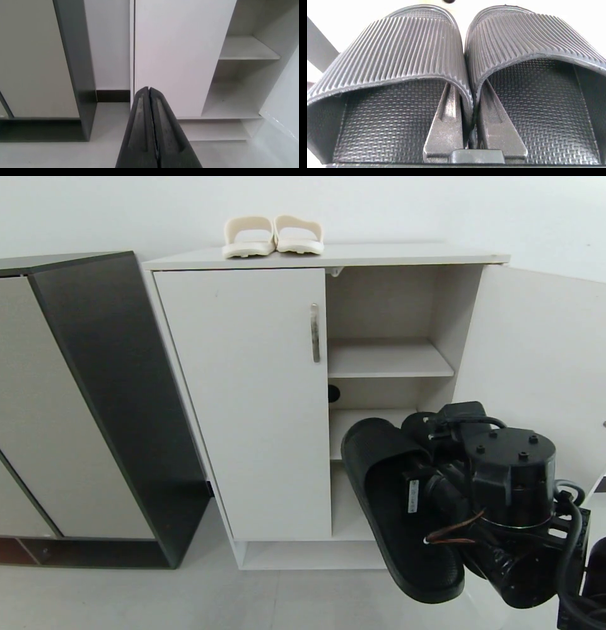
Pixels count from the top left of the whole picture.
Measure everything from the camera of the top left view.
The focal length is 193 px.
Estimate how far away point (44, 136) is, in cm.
82.0
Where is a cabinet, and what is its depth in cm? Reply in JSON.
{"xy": [181, 52], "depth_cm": 57.6}
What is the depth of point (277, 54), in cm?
65.2
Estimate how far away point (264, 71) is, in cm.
71.7
